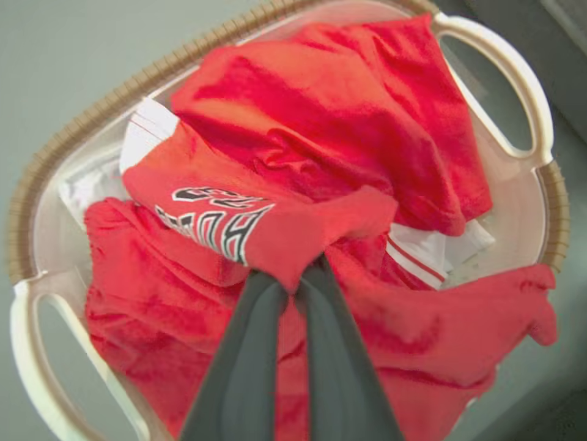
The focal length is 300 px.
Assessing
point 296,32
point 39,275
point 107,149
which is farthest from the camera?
point 296,32

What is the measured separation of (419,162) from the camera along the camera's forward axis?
21.6 centimetres

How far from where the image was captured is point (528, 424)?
30.2 centimetres

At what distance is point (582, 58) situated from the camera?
0.273 metres

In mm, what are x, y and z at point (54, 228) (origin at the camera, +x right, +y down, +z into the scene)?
(-150, 5, 175)

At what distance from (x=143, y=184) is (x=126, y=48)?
0.265m

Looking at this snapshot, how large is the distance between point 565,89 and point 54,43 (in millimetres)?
577

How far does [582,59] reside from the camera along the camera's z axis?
27.4 cm

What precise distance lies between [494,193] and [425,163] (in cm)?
6.3

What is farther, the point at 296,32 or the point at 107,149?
the point at 296,32

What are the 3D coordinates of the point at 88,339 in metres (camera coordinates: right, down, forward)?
(-0.126, 0.073, 0.169)

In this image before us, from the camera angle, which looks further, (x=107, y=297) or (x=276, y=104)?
(x=276, y=104)

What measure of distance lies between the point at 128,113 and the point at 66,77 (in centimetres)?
22.1

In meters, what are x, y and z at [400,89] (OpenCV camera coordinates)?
(0.078, -0.094, 0.217)

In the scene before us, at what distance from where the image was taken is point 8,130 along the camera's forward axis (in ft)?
1.033

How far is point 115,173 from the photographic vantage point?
193 mm

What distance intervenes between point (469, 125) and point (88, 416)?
460 millimetres

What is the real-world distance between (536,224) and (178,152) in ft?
0.796

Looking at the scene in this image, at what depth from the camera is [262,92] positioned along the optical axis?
0.217m

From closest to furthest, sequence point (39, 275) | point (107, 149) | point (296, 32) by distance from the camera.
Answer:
point (39, 275), point (107, 149), point (296, 32)

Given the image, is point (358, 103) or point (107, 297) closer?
point (107, 297)

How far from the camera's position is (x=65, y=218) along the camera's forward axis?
0.184m

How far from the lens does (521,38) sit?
0.322 metres
